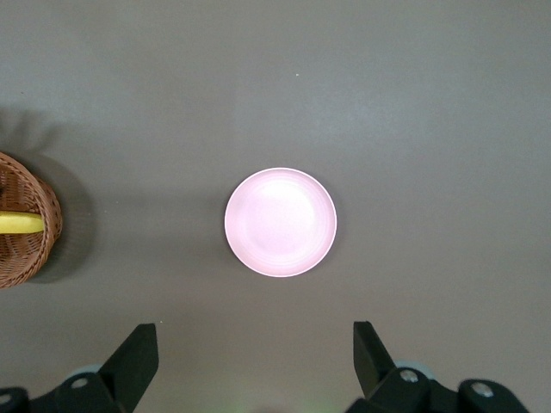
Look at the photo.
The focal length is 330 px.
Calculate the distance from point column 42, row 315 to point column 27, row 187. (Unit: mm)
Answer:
254
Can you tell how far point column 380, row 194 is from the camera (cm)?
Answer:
59.4
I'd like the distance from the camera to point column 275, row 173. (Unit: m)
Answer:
0.578
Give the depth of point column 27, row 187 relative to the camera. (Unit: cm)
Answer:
58.9
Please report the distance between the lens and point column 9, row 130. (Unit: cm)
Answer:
58.7
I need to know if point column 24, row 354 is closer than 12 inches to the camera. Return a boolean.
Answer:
False
